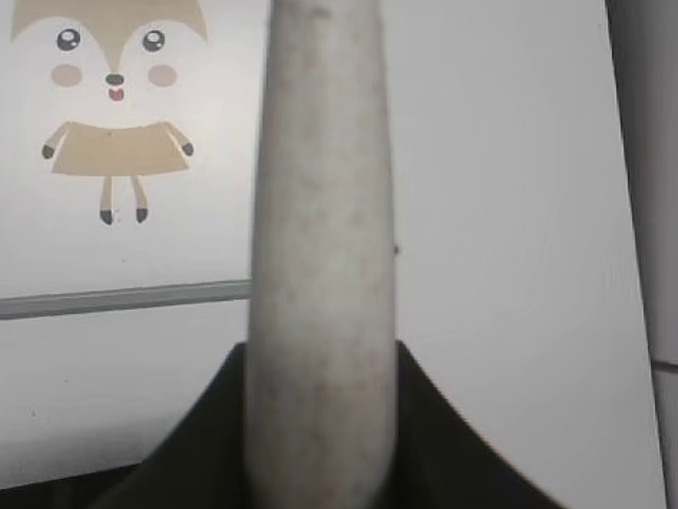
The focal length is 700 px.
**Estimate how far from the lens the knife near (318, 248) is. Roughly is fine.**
Somewhere near 8cm.

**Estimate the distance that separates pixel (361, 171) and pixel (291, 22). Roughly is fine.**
About 2cm.

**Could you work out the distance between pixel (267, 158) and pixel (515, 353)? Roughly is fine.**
About 33cm, straight-line.

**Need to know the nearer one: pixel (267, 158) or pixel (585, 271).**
That would be pixel (267, 158).

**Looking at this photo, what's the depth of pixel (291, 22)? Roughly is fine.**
9cm.

